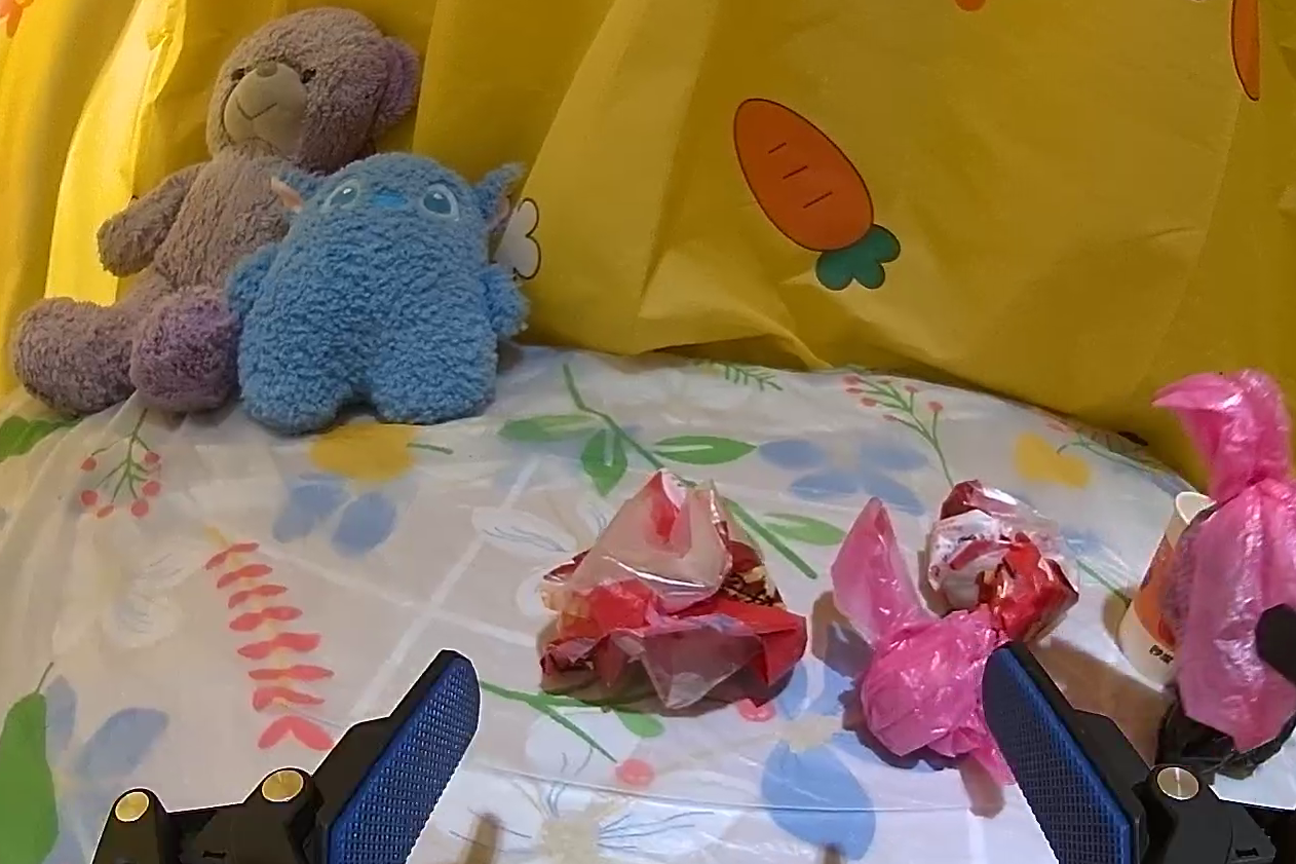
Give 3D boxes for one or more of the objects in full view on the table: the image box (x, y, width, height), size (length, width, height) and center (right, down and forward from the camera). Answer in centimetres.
- crumpled red plastic wrapper: [540, 472, 267, 237]; [7.1, 6.0, 6.5]; [0.9, 6.1, 19.2] cm

